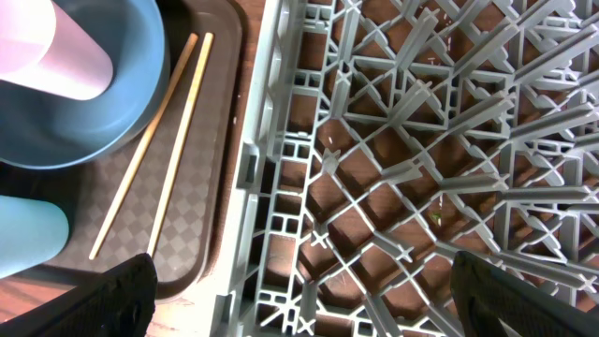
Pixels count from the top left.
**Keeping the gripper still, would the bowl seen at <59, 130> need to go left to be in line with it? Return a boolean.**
False

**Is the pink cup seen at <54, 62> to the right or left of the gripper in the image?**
left

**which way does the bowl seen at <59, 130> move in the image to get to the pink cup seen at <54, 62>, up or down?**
up

